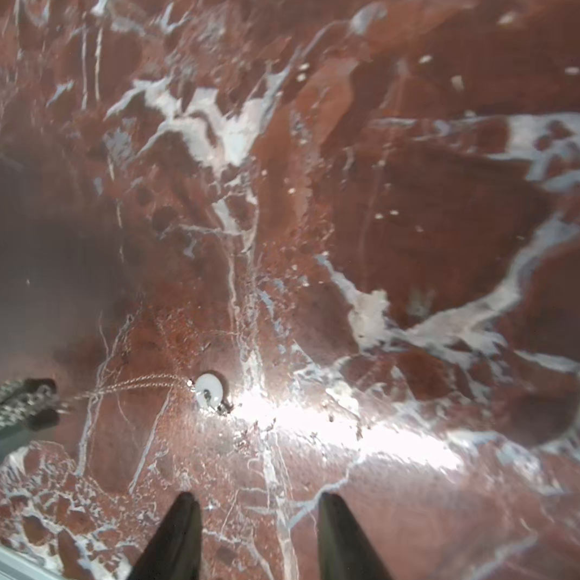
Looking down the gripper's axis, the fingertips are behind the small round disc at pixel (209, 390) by 82 mm.
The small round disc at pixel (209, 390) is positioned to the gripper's left.
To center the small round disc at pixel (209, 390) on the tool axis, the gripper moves 25 mm to the left and 31 mm down.
